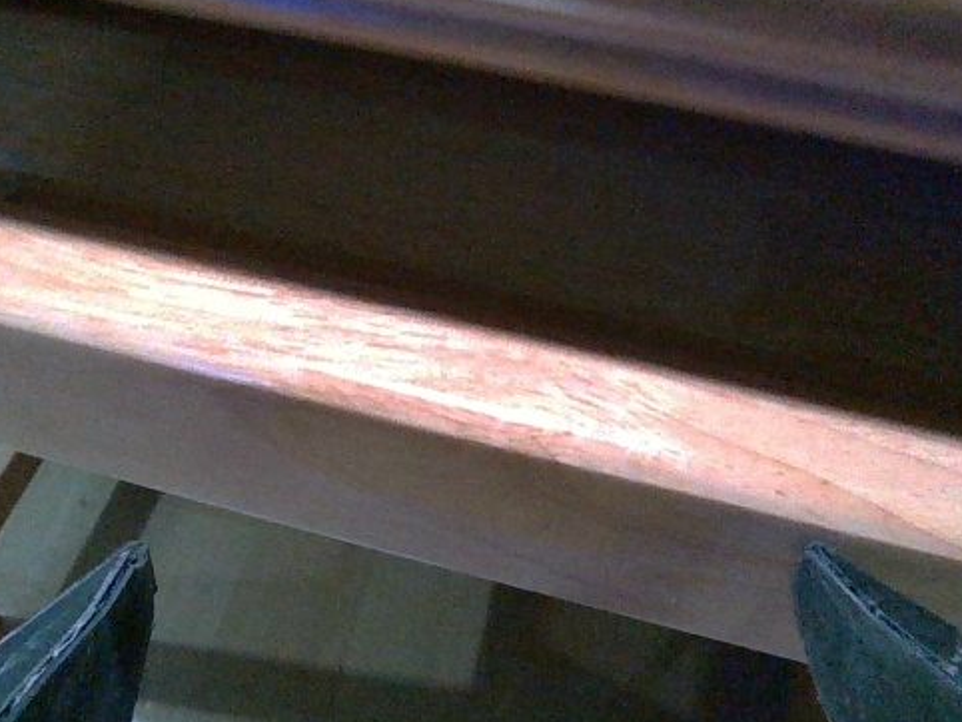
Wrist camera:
> How far is the tray board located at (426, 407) displaced vertically from the end effector's aim, in the end effector frame in cm? Tell me briefly.
I'd say 1.6 centimetres up.
> Along the direction of approach, how far does the tray board lie ahead of the tips in cm? Tell me briefly.
It's 1.4 centimetres.
> What left-right shift would put the TCP in line with the tray board in cm? Tell me briefly.
Roughly 0.5 centimetres to the left.
